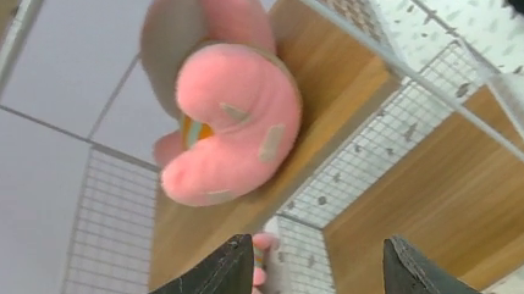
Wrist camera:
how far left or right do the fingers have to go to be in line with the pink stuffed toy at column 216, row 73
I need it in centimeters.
Estimate: 4.7 centimetres left.
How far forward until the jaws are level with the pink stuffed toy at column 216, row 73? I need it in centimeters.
Around 10.4 centimetres forward.
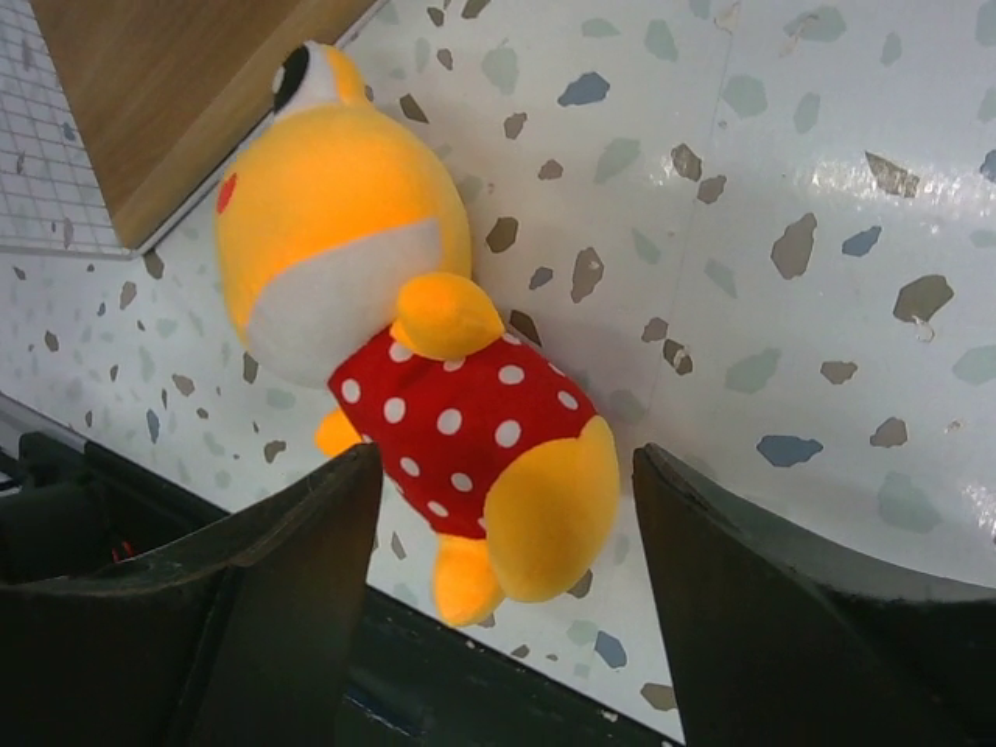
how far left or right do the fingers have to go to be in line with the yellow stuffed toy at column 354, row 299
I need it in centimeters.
Estimate: 4.6 centimetres left.
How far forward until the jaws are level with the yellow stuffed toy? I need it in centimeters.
Around 5.7 centimetres forward.
